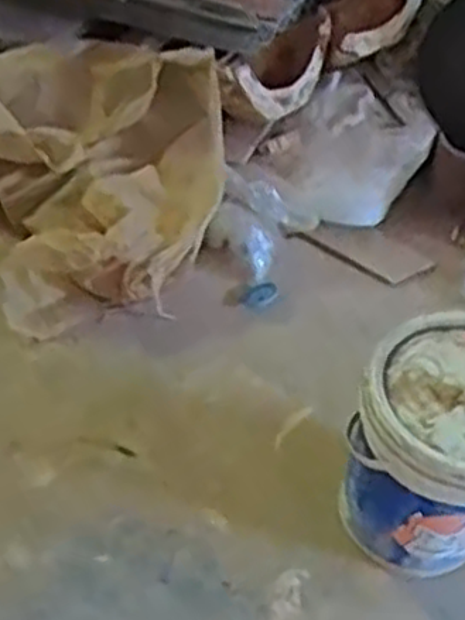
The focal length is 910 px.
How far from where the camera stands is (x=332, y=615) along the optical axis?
1441 mm

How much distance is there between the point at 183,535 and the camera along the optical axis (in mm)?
1493

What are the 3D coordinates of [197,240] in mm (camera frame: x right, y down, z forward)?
(-69, -132, 1802)

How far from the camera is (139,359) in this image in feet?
5.708

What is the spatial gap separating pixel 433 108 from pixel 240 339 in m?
0.652

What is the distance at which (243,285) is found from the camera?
6.003 ft

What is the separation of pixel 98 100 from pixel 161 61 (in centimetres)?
14.5

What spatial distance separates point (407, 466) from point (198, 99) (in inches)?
35.37

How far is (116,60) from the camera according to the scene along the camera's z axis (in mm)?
1826

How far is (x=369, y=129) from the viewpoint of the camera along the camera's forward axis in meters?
1.968

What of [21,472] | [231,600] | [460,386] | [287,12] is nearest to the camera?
[460,386]

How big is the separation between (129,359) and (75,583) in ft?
1.512

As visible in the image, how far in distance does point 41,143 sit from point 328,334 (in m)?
0.694

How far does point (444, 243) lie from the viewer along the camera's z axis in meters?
1.914

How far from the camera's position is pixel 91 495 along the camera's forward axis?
62.67 inches

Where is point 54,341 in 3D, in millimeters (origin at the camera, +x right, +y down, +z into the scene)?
(-345, 61, 1765)

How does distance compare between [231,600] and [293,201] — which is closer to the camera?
[231,600]

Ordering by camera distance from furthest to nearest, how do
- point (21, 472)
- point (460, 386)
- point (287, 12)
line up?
point (287, 12) → point (21, 472) → point (460, 386)

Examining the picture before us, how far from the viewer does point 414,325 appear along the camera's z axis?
137.2cm

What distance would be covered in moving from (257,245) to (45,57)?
58.4 cm

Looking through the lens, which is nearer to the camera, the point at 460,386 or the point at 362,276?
the point at 460,386

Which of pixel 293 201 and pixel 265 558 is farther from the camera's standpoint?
pixel 293 201

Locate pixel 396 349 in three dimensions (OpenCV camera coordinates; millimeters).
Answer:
(241, 60, 1351)
